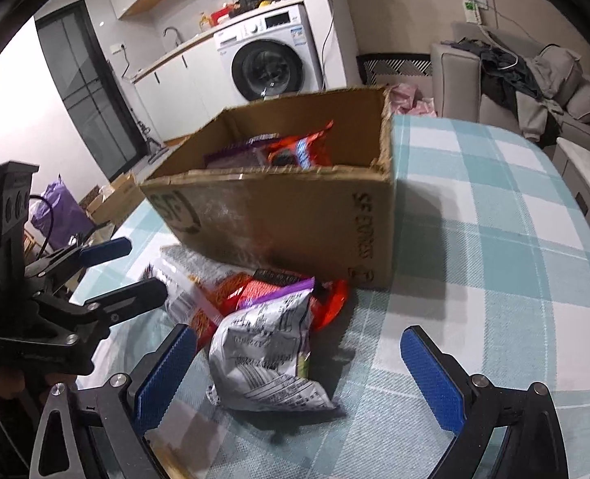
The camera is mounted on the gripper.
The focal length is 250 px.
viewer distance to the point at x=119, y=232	34.2cm.
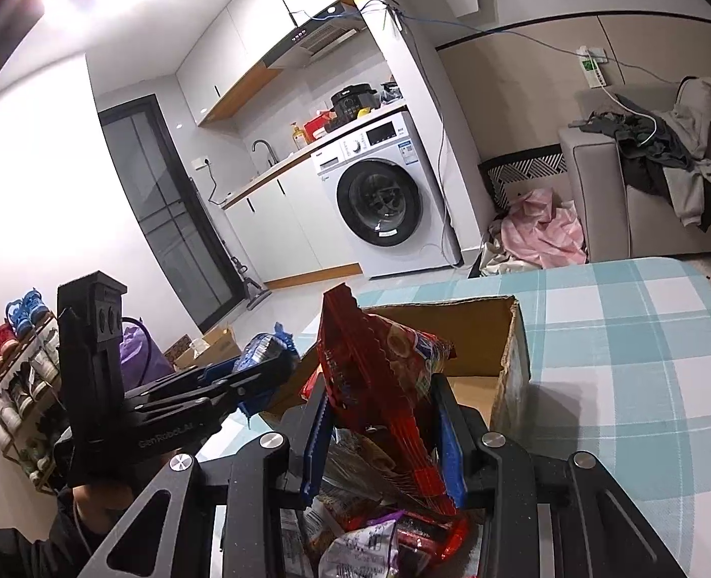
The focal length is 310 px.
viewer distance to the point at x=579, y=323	27.9cm.
